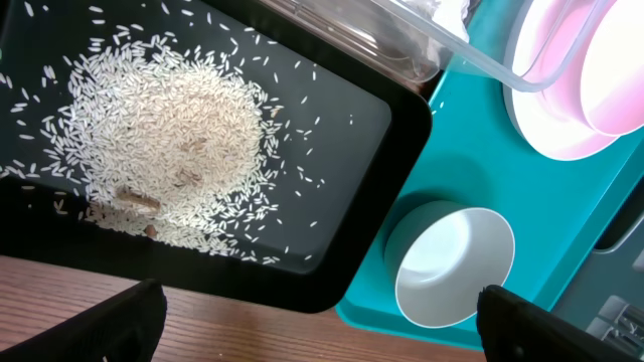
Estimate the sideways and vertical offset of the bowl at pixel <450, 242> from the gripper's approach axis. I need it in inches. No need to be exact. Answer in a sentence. In the gripper frame, pointing the fingers straight at the bowl at pixel <450, 242> calls for a shift of 5 inches right and 5 inches down.
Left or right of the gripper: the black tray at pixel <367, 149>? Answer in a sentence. To bring the tool in line with the black tray at pixel <367, 149>, nudge it right.
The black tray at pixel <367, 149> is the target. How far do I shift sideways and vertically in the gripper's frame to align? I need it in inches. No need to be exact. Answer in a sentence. In the end effector's frame, pointing the fingers straight at the black tray at pixel <367, 149> calls for a shift of 1 inch right and 1 inch down.
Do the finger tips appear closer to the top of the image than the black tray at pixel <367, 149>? No.
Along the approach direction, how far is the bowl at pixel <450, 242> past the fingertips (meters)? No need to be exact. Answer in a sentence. The forward offset of the bowl at pixel <450, 242> from the gripper's fingertips along the gripper's pointing direction is 0.20 meters.
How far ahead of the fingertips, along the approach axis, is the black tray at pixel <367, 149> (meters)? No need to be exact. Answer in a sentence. Projected onto the approach axis, the distance from the fingertips to the black tray at pixel <367, 149> comes to 0.18 meters.
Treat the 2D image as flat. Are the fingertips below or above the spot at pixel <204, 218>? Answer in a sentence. In the 2D image, the fingertips are below the spot at pixel <204, 218>.
